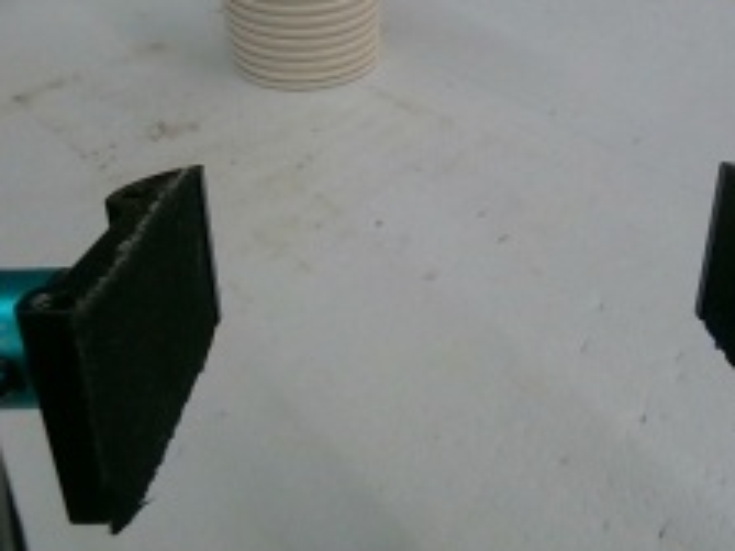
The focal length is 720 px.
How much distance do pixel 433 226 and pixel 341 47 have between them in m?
0.11

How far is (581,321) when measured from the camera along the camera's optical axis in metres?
0.22

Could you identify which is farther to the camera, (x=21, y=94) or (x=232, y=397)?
(x=21, y=94)

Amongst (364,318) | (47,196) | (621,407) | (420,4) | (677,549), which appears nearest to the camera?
(677,549)

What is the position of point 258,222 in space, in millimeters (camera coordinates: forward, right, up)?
(260, -39, 19)

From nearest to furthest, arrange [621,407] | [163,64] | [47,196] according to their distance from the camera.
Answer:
[621,407] < [47,196] < [163,64]

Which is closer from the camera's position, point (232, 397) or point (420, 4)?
point (232, 397)

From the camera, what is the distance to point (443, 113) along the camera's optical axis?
310mm

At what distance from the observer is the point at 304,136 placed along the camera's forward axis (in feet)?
0.98

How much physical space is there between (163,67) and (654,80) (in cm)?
23.2

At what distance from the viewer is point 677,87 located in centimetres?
32.3

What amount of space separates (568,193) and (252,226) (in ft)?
0.39

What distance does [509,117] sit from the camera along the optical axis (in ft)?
1.01

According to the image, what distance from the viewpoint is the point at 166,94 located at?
324 mm

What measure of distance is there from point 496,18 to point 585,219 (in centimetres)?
16.6

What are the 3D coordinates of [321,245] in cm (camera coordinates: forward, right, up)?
(25.1, -1.6, 1.1)

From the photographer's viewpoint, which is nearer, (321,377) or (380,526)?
(380,526)

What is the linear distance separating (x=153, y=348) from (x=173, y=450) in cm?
11.3

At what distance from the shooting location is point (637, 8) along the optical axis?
383mm

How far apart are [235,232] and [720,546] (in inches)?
6.94

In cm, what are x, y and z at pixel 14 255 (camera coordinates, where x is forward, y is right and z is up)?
(25.0, -12.0, 0.7)

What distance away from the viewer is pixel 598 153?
28.7 centimetres

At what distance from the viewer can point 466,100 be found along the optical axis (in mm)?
317
